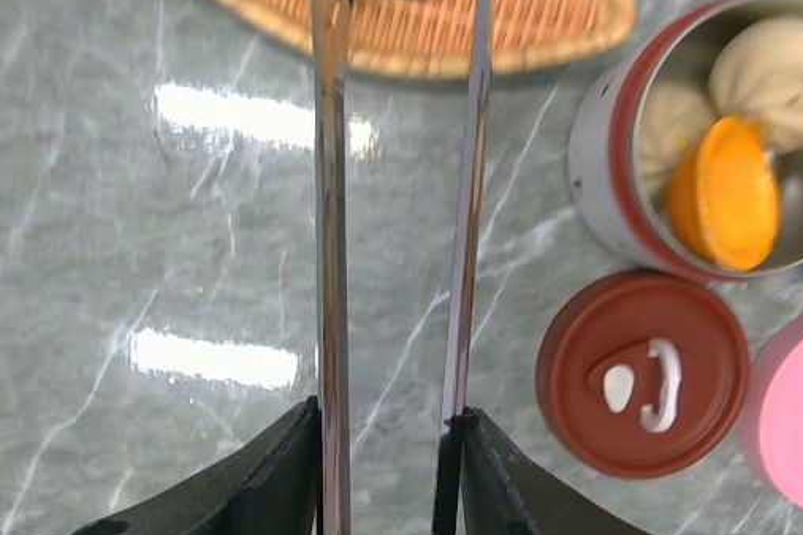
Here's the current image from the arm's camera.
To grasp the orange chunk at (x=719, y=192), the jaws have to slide right.
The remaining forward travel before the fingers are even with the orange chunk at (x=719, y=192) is 13.4 cm.
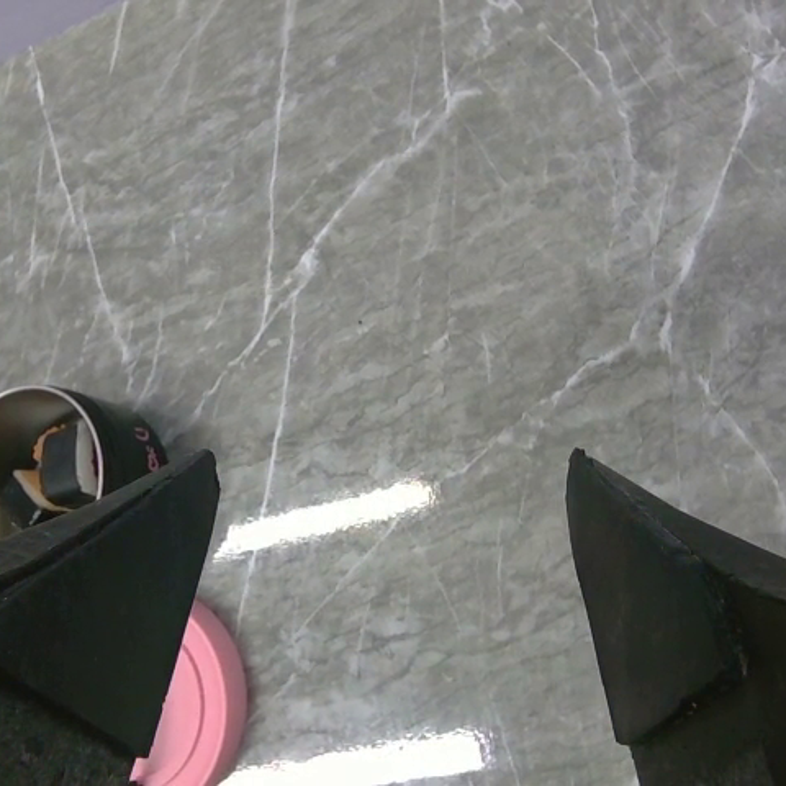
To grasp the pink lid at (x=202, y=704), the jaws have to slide left.
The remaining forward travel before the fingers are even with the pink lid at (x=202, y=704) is 0.8 cm.
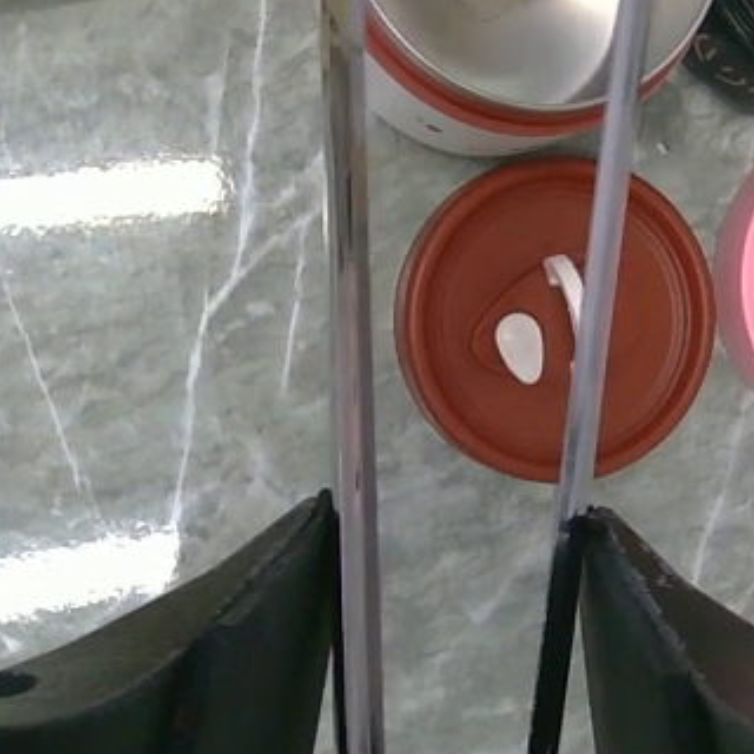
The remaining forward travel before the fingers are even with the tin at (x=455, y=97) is 14.2 cm.
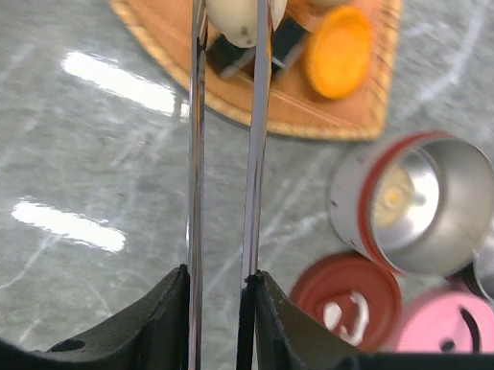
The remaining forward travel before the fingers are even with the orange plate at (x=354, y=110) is 18.8 cm.
